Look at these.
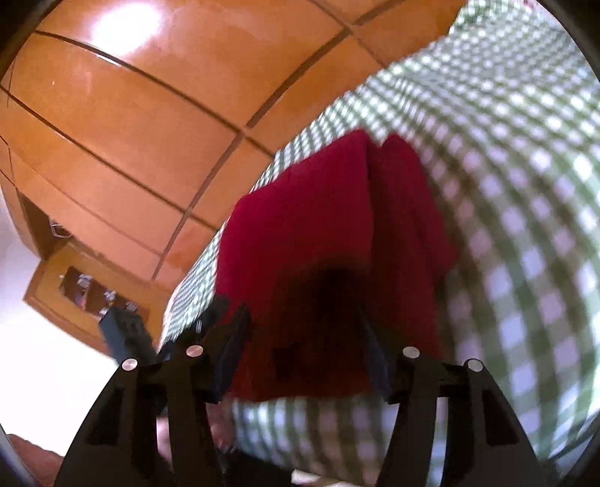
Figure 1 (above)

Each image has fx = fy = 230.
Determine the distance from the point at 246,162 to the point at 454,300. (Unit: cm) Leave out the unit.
64.4
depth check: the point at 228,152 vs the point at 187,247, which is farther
point at 187,247
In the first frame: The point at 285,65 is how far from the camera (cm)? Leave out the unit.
41.5
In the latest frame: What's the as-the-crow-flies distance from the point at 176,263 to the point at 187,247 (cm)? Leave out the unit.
15.6
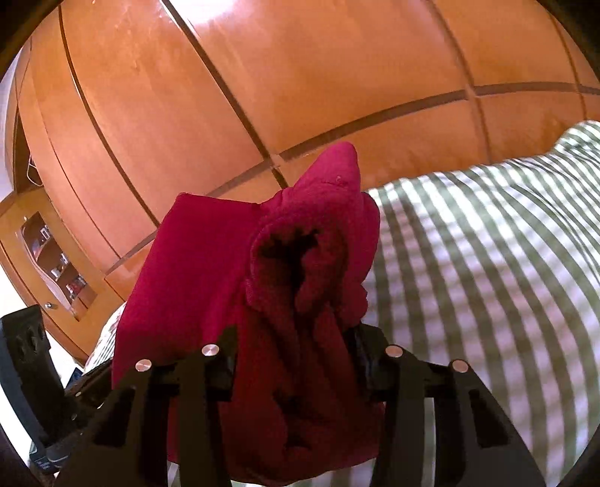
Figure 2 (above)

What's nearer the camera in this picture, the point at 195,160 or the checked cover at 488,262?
checked cover at 488,262
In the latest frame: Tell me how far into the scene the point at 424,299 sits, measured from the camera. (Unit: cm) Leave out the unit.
19.7
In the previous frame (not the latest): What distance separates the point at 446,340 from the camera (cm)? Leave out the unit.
10.2
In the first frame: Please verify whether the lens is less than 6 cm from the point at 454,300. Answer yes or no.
No.
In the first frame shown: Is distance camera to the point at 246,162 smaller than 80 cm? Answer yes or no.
Yes.
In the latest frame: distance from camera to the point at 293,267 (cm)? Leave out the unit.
10.4
